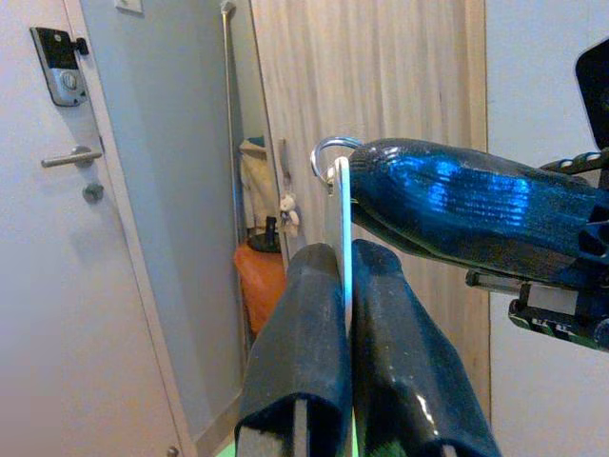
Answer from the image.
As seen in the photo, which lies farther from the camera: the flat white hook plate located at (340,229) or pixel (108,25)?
Pixel (108,25).
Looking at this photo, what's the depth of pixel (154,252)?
0.989 metres.
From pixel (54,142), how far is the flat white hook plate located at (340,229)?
0.905 metres.
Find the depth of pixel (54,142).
0.794 metres.
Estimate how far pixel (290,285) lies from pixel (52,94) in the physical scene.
0.927 metres.
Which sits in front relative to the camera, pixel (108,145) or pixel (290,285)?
Pixel (290,285).
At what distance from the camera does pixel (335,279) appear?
0.079 metres.
